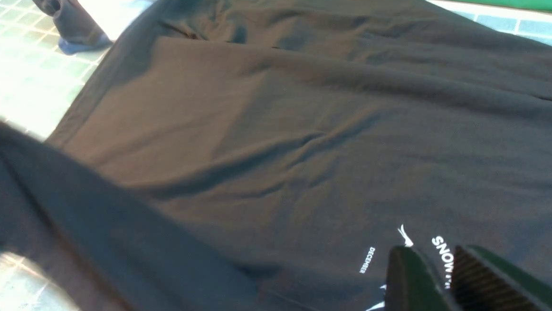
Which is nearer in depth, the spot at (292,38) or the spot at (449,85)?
The spot at (449,85)

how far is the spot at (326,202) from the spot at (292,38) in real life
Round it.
Approx. 21 centimeters

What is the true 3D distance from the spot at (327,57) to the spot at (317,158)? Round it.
Approx. 12 centimeters

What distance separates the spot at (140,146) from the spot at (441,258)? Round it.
Approx. 30 centimeters

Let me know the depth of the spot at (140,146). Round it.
Approx. 44 centimeters

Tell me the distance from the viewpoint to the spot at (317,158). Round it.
Approx. 39 centimeters

